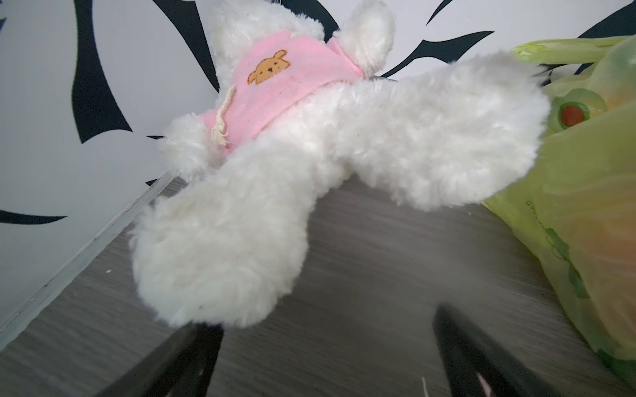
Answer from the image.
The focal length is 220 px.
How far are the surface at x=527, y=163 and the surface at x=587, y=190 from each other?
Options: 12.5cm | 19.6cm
12.5cm
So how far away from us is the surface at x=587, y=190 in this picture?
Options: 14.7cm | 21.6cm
14.7cm
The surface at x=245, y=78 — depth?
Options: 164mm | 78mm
164mm
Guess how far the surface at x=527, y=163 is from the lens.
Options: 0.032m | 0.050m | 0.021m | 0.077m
0.077m
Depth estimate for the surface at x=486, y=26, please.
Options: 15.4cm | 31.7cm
31.7cm
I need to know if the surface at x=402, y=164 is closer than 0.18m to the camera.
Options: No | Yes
Yes
